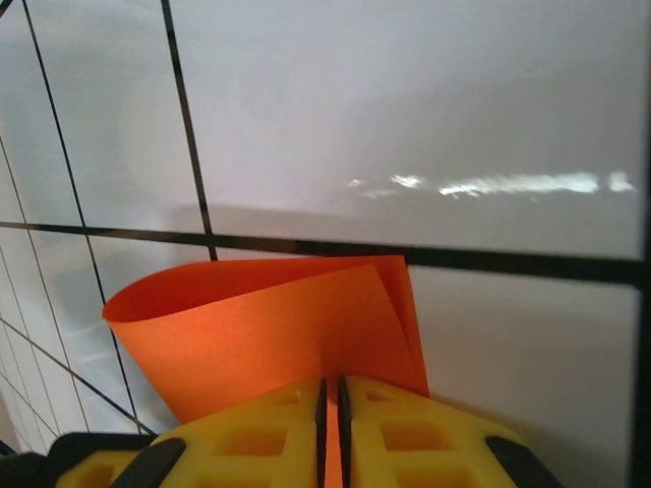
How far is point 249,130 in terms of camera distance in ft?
0.304

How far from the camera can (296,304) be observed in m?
0.085

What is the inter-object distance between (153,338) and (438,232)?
7.5cm

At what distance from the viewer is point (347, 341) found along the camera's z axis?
0.084 meters

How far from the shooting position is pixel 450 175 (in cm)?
6.5

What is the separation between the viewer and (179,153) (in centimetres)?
11.4

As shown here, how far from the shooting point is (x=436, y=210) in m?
0.068

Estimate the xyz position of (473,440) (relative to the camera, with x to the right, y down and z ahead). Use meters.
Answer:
(0.023, 0.029, 0.061)

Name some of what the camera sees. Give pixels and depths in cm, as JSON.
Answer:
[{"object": "paper", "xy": [275, 325], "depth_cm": 8.9}, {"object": "table", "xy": [427, 112], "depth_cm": 6.4}]

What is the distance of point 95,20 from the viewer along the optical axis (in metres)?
0.126

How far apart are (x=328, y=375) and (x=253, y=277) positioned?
31 millimetres

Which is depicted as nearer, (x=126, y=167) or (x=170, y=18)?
(x=170, y=18)

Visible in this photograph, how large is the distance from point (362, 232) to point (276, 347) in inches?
1.33

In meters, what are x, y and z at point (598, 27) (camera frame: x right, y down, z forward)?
(0.033, -0.027, 0.048)

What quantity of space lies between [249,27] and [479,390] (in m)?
0.085

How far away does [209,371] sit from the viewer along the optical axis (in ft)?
0.331

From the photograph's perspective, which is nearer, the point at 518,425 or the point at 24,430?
the point at 518,425

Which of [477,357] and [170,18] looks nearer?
[477,357]
